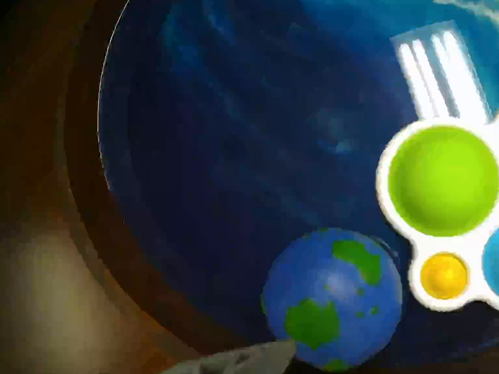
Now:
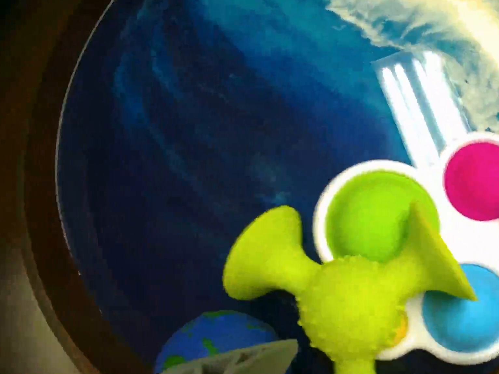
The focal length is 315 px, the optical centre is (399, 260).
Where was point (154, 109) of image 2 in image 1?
[209, 58]
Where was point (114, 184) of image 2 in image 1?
[165, 132]
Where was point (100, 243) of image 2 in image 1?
[149, 192]
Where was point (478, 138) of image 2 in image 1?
out of view
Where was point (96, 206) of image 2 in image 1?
[145, 155]
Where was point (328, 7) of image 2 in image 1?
out of view
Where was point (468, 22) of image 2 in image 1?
out of view
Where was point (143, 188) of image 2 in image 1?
[198, 136]
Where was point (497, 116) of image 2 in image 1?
out of view
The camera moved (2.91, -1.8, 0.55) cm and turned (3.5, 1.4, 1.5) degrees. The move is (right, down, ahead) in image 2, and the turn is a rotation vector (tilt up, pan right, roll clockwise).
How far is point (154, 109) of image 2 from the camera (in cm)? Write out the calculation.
Match in image 1: (209, 58)
Lens distortion: too large to triangulate
Depth ≈ 17.6 cm
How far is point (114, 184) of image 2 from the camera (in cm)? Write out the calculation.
Match in image 1: (165, 132)
Lens distortion: too large to triangulate
Depth ≈ 17.6 cm
